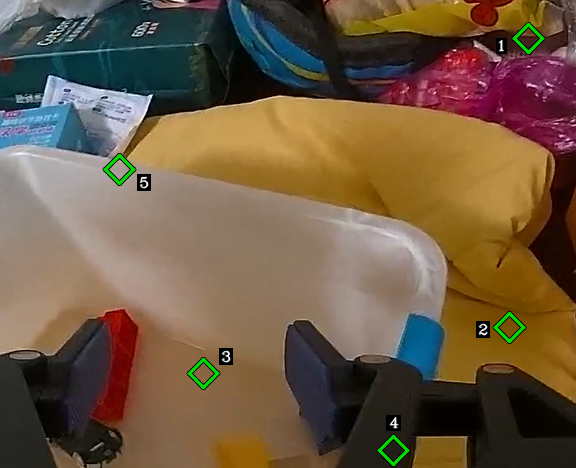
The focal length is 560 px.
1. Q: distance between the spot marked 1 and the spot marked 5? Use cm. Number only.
36.0
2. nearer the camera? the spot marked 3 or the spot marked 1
spot marked 3
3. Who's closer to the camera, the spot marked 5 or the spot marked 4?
spot marked 4
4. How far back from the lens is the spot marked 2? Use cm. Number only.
36.4
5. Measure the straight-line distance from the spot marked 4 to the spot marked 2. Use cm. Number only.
32.6
